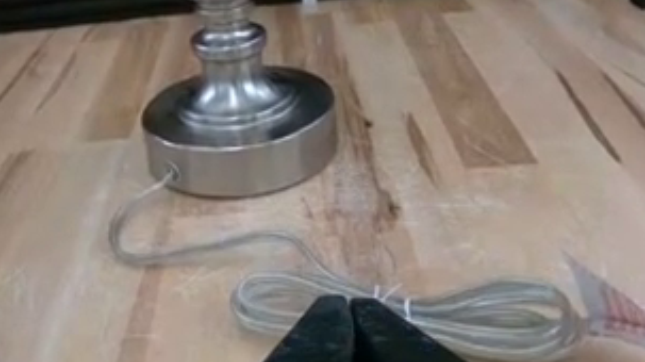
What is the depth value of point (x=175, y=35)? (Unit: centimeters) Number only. 68.5
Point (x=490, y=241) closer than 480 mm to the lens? Yes
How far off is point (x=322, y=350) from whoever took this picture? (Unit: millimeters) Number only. 83
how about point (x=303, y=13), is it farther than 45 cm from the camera Yes
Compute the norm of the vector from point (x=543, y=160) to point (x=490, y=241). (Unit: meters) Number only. 0.092
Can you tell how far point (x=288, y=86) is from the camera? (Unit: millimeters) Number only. 460
